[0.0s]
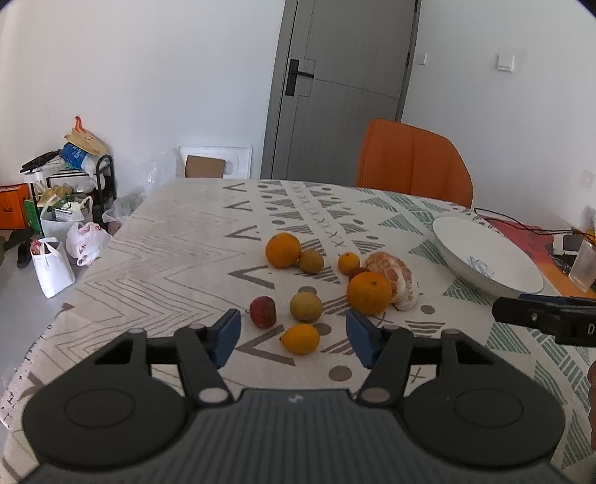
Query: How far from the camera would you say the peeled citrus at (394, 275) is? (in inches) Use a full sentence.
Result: The peeled citrus at (394, 275) is at a depth of 10.4 inches.
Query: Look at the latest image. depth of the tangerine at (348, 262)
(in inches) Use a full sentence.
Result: Looking through the camera, the tangerine at (348, 262) is about 11.7 inches away.
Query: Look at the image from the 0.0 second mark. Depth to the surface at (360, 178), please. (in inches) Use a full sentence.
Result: From the lens, the surface at (360, 178) is about 29.6 inches away.
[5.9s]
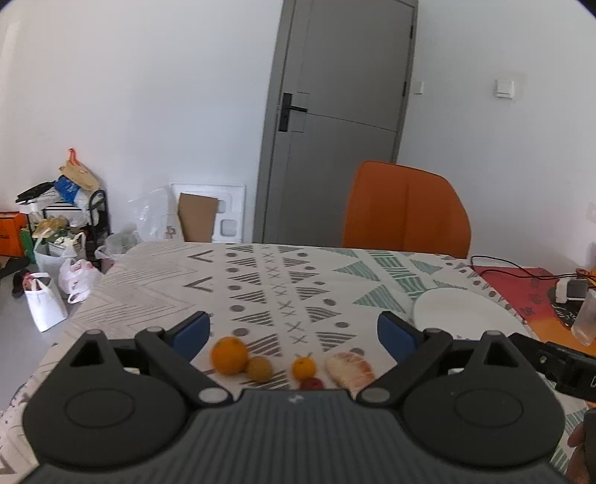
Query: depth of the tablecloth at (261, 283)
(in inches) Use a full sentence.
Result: From where the picture was taken, the tablecloth at (261, 283) is about 15.7 inches away.
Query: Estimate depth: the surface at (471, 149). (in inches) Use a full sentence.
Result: From where the picture was taken, the surface at (471, 149) is about 41.0 inches away.
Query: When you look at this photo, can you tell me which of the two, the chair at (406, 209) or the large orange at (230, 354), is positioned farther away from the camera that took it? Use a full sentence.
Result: In terms of distance to the camera, between the chair at (406, 209) and the large orange at (230, 354) the larger belongs to the chair.
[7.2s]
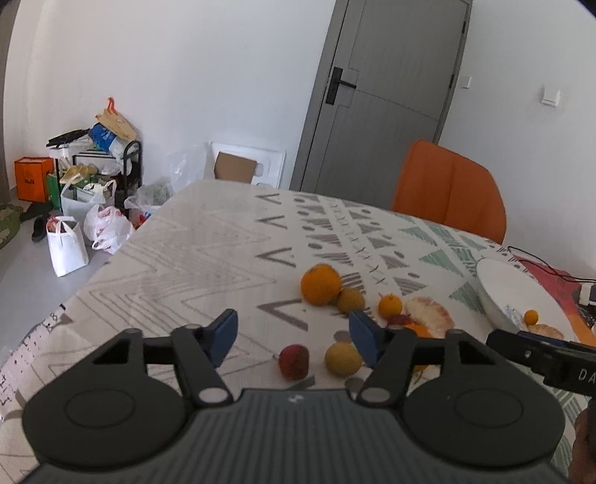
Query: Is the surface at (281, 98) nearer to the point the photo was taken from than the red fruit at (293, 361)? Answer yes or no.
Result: No
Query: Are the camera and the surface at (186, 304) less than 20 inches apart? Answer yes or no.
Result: Yes
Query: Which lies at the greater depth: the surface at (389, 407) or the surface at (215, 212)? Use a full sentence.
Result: Looking at the surface at (389, 407) and the surface at (215, 212), the one further back is the surface at (215, 212).
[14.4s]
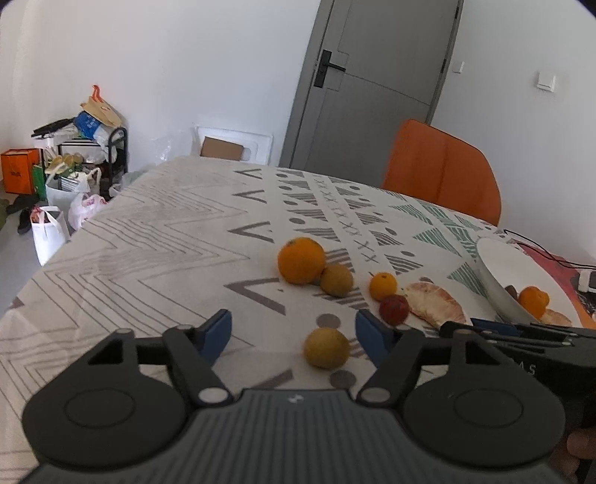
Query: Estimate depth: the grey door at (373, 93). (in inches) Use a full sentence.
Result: The camera depth at the grey door at (373, 93) is 56.0 inches.
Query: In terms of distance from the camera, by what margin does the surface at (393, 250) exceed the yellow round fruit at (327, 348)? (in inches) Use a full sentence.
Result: Measured from the camera, the surface at (393, 250) sits behind the yellow round fruit at (327, 348) by 5.8 inches.
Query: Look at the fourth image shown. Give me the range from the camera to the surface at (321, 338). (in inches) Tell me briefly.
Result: The surface at (321, 338) sits 6.2 inches from the camera.
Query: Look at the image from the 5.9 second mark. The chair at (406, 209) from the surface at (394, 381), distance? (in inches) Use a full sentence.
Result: The straight-line distance between the chair at (406, 209) and the surface at (394, 381) is 33.3 inches.
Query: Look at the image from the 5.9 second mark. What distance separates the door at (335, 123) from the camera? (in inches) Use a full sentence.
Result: Looking through the camera, the door at (335, 123) is about 61.0 inches away.
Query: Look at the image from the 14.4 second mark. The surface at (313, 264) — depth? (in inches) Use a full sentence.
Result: Seen from the camera, the surface at (313, 264) lies at a depth of 8.3 inches.
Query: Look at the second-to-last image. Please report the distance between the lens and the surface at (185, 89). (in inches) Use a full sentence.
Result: In camera coordinates, the surface at (185, 89) has a depth of 53.0 inches.
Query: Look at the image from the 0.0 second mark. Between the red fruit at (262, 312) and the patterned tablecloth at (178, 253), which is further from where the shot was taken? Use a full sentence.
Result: In terms of distance to the camera, between the patterned tablecloth at (178, 253) and the red fruit at (262, 312) the larger belongs to the patterned tablecloth.
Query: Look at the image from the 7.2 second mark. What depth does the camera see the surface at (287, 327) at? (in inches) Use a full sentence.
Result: Along the camera's viewing axis, the surface at (287, 327) is 8.7 inches out.
